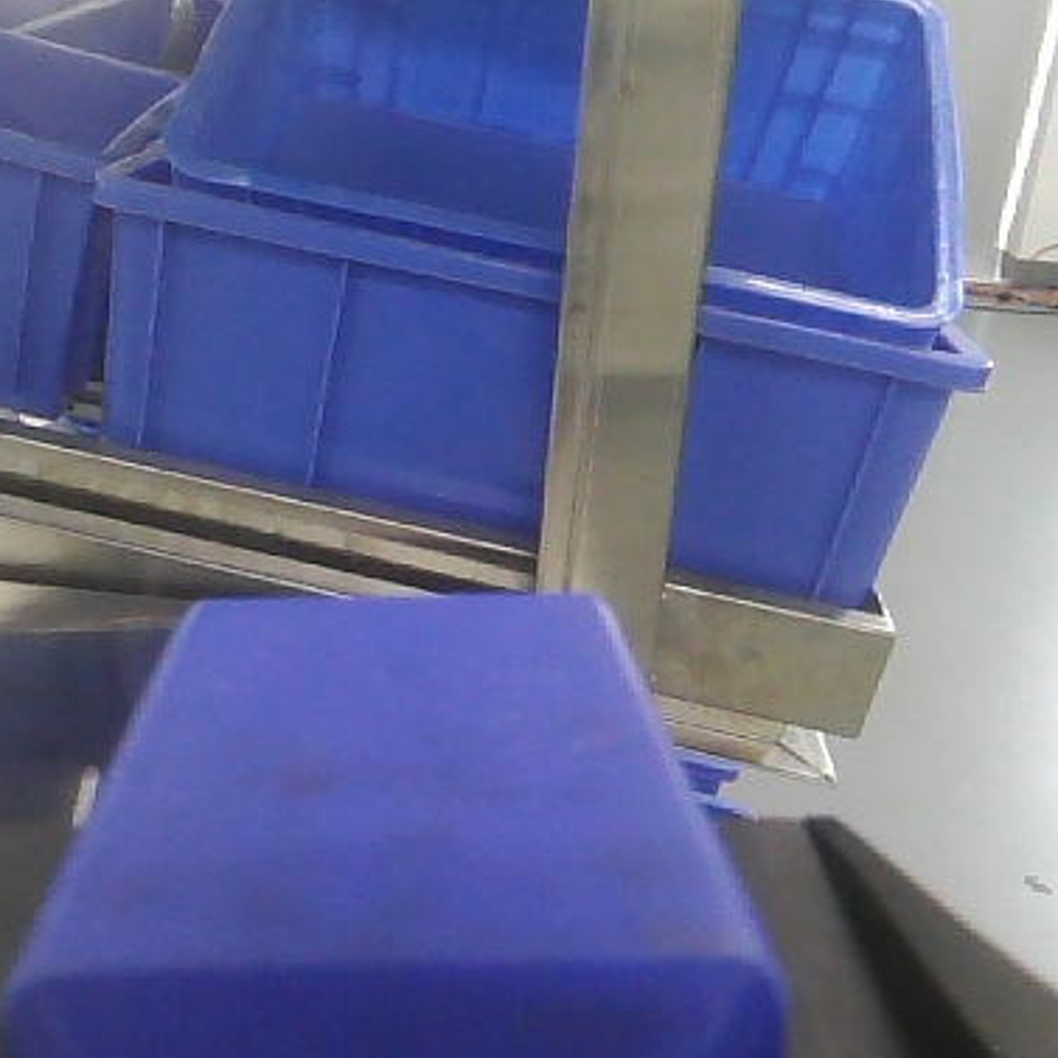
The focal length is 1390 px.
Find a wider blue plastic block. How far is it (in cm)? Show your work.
Location: (397, 975)
Opposite edges: (37, 926), (759, 926)
Size in pixels = 759 - 37 = 722 px
Actual size ≈ 4.0 cm
Distance from the camera = focal length · actual size / size in pixels = 1390 · 4.0 / 722 = 7.7 cm
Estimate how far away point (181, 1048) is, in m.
0.07
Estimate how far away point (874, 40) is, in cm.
93.5
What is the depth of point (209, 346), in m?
0.76
